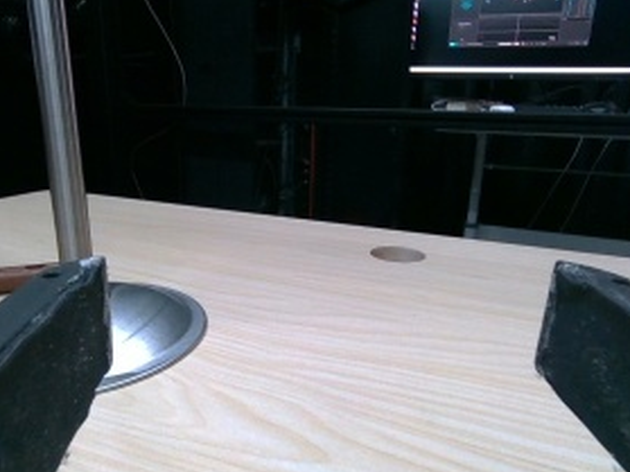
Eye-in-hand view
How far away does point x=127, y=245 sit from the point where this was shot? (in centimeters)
Estimated at 47.0 cm.
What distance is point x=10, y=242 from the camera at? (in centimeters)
It's 46.1 cm away.
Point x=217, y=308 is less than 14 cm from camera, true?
No.
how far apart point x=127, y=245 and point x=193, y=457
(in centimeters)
Straight line: 31.9 cm.
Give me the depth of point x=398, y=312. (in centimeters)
34.0 cm from the camera.
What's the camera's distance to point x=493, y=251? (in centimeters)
48.6 cm from the camera.
